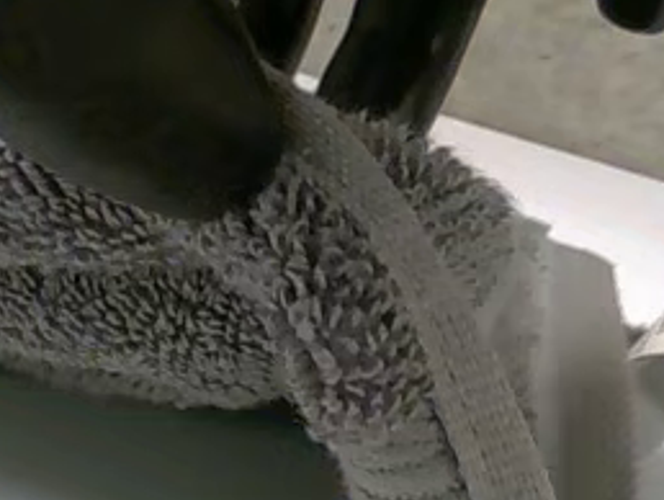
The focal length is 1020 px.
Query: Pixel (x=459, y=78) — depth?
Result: about 70.1 cm
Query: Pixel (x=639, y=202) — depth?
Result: about 61.2 cm
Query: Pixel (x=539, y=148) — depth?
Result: about 67.4 cm
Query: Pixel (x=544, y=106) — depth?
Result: about 68.0 cm
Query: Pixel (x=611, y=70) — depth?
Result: about 65.4 cm
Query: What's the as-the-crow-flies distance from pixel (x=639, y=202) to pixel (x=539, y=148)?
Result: about 8.8 cm
